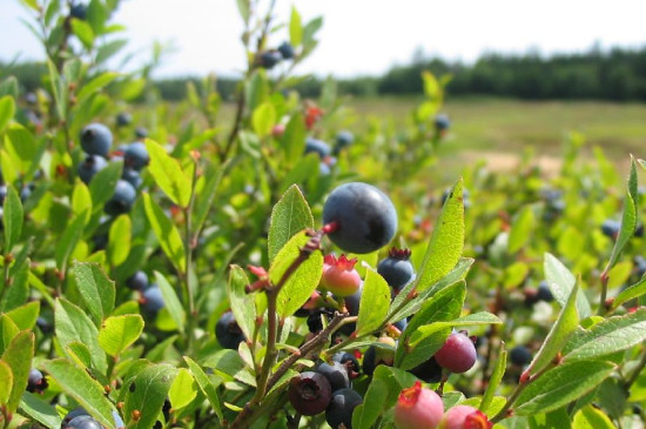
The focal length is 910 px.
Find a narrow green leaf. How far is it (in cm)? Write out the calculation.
Position in the image: (444, 241)
Opposite edges: (422, 290), (462, 181)
Span in pixels = sqrt((462 - 422)^2 + (290 - 181)^2) = 116 px
Real span: about 1.5 cm
Distance = focal length * real span / span in pixels = 910 * 1.5 / 116 = 11.8 cm
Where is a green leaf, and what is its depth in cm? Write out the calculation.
Position in the image: (626, 218)
Opposite edges: (606, 272), (633, 158)
Span in pixels = sqrt((633 - 606)^2 + (272 - 158)^2) = 117 px
Real span: about 1.7 cm
Distance = focal length * real span / span in pixels = 910 * 1.7 / 117 = 13.2 cm
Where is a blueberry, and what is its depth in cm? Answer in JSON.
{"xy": [359, 218], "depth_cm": 11.3}
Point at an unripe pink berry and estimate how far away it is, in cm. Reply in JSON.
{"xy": [464, 419], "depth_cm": 11.1}
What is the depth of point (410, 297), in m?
0.12
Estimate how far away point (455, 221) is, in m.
0.12
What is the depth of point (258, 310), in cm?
12.7
